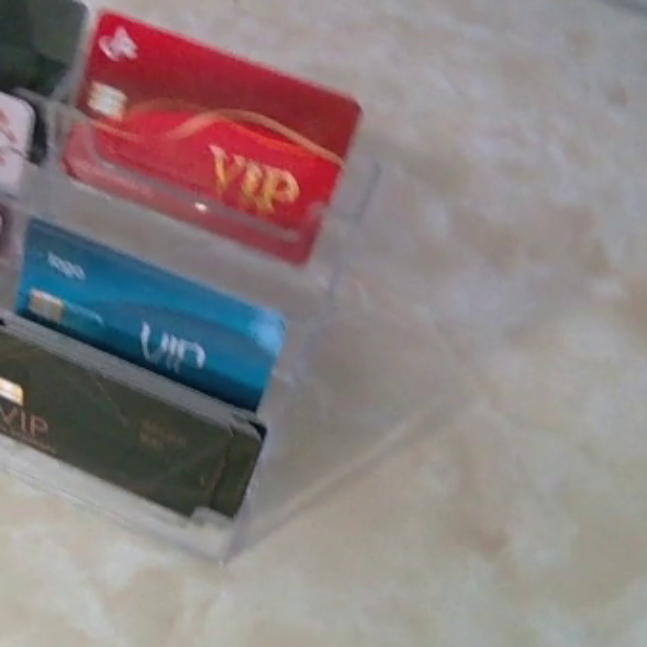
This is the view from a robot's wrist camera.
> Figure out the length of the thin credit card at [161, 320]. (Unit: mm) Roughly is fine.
83
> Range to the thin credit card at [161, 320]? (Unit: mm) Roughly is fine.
228
